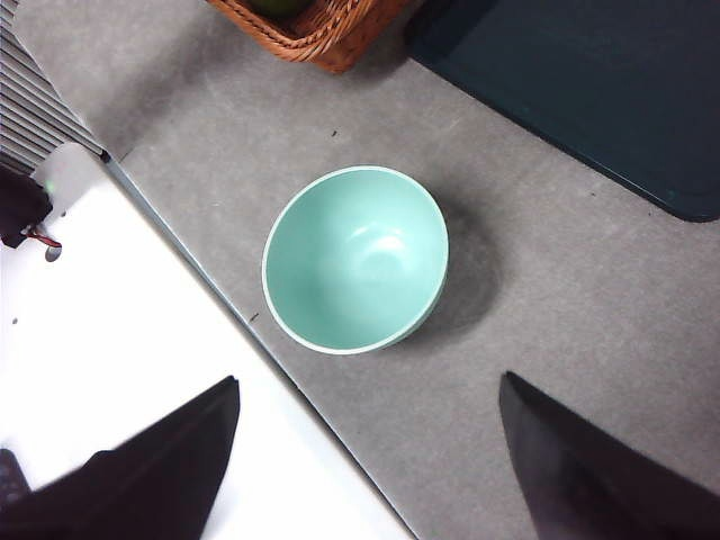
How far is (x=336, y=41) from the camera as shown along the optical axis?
0.356 metres

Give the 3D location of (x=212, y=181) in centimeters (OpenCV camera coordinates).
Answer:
(-13.3, -7.4, 43.0)

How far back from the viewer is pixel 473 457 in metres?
0.300

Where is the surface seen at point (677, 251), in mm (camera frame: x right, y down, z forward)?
(179, -10, 296)

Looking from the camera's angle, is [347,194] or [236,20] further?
[236,20]

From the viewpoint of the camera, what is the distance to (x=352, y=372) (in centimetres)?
34.1

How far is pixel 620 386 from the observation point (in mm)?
285

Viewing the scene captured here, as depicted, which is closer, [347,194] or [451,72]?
[347,194]

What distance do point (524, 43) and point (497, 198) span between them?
0.395 ft

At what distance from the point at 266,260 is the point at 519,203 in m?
0.170

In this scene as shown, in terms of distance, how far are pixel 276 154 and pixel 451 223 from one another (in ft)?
0.530

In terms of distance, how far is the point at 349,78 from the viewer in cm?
41.4

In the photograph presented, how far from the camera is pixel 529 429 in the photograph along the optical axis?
4.03 inches

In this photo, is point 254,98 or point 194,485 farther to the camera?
point 254,98

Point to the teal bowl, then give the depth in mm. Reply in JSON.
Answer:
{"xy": [354, 259], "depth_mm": 359}

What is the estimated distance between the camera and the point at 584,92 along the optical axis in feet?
1.117

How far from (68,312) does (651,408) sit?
443mm

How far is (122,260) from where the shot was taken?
0.435 metres
